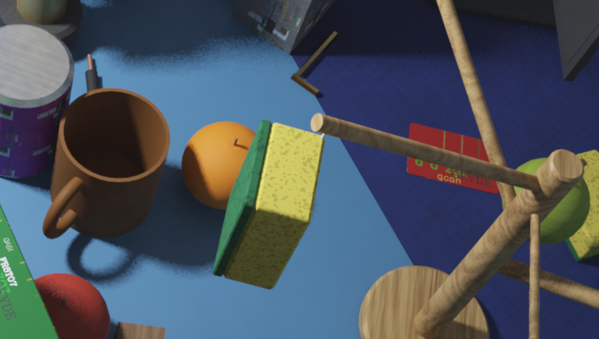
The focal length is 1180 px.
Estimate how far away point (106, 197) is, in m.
0.873
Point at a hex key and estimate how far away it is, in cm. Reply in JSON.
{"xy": [311, 62], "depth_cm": 106.1}
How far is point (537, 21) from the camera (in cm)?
115.5
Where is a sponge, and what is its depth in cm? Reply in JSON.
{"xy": [269, 205], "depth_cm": 62.3}
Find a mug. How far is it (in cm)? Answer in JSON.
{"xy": [110, 150], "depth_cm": 96.5}
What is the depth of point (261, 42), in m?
1.066
